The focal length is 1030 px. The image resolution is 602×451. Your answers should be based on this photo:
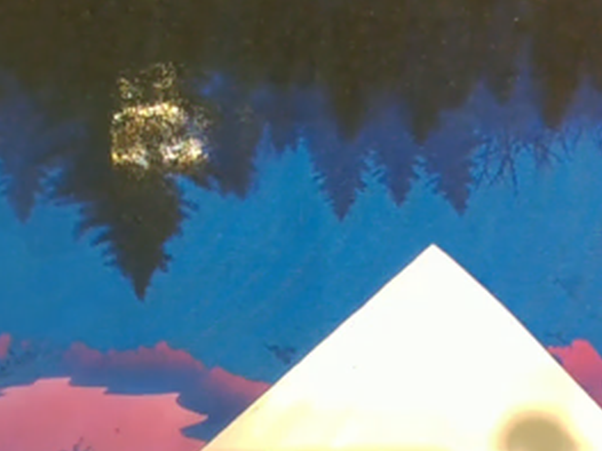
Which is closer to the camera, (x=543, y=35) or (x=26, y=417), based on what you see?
(x=26, y=417)

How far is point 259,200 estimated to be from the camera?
427mm

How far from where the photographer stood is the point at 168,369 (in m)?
0.421

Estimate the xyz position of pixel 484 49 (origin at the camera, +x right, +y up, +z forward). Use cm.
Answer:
(7.4, 7.1, 43.9)

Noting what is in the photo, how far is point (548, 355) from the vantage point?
0.436 meters

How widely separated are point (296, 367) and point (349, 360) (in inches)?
0.86

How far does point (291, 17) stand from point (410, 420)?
6.78 inches

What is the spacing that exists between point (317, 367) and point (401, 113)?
0.110m

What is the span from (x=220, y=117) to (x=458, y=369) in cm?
14.2

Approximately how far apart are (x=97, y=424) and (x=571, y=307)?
200 millimetres

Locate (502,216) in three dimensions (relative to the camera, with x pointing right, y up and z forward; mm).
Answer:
(82, 3, 437)

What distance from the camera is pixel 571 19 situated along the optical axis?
443 millimetres

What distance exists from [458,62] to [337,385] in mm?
141

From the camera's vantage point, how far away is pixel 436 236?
0.434 meters

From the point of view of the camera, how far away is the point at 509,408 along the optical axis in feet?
1.423

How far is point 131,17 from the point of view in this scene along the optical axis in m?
0.425

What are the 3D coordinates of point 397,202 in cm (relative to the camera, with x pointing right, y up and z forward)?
(3.9, 0.9, 43.3)

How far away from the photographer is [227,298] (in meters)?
0.424

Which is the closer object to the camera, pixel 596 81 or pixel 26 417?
pixel 26 417

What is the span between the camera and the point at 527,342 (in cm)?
43.6
